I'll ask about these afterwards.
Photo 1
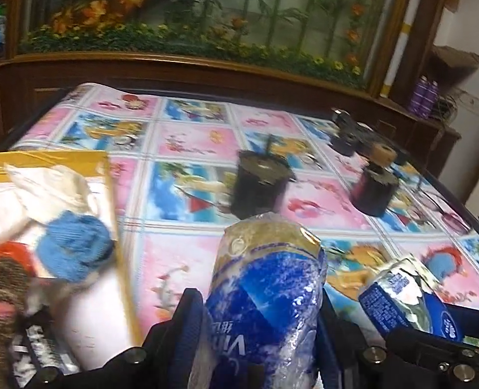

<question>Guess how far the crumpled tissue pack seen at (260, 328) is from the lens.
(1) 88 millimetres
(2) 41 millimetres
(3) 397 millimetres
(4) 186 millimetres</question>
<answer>(1) 88 millimetres</answer>
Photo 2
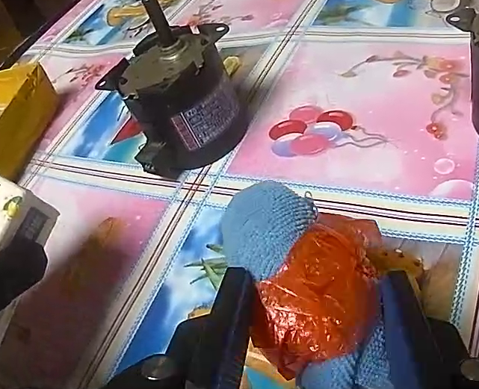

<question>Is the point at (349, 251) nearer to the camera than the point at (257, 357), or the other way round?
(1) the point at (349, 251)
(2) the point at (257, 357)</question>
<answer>(1) the point at (349, 251)</answer>
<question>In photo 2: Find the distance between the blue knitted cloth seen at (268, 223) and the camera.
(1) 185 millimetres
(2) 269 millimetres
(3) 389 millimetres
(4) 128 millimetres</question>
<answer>(4) 128 millimetres</answer>
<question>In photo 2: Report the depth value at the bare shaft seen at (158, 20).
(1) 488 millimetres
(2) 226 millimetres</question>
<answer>(2) 226 millimetres</answer>
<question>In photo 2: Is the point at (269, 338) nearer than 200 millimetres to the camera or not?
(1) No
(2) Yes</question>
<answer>(2) Yes</answer>
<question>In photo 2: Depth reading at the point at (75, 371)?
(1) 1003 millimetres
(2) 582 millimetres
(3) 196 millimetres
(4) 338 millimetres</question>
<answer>(3) 196 millimetres</answer>
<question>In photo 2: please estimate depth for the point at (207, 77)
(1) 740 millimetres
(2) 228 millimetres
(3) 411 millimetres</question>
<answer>(2) 228 millimetres</answer>
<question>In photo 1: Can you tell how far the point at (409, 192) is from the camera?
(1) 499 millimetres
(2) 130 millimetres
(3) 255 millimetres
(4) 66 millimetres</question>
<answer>(1) 499 millimetres</answer>
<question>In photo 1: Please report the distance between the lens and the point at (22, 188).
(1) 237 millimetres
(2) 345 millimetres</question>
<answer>(1) 237 millimetres</answer>
